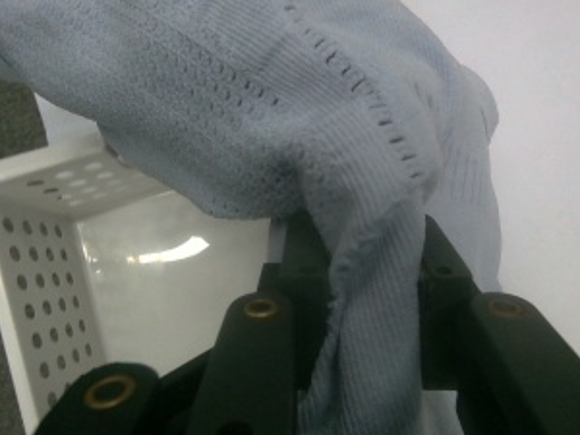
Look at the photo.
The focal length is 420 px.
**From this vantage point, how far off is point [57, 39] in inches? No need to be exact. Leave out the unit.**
4

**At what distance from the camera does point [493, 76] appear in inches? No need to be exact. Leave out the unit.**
13

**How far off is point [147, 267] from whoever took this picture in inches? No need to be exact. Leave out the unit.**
11

